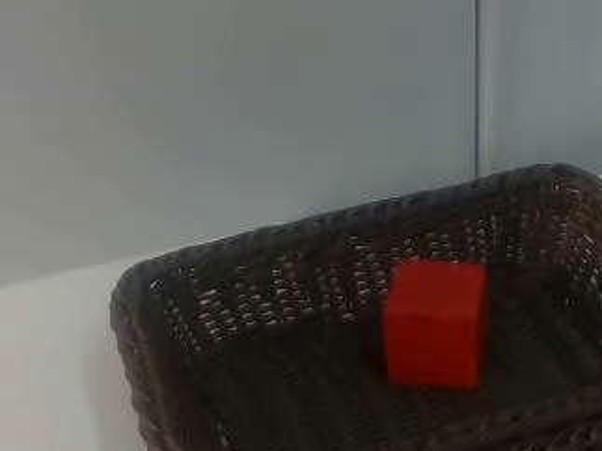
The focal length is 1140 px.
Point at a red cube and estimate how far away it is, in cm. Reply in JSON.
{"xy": [437, 325], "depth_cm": 57.9}
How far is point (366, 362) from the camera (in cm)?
63.2
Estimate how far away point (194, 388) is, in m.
0.611
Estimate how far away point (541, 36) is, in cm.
72.2
